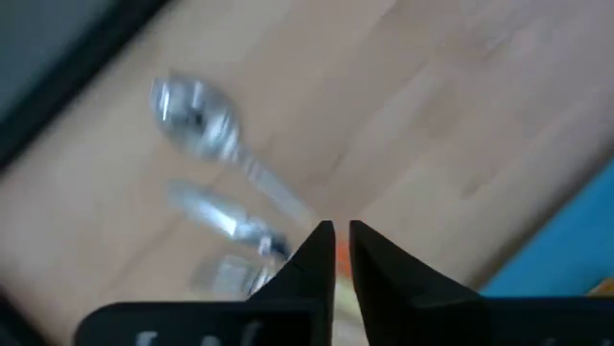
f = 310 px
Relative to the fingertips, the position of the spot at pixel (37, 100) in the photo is higher.
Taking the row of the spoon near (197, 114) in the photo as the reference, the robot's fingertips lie below it.
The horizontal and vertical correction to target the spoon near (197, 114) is 0.093 m left and 0.020 m up.
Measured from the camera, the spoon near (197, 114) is 0.226 m away.
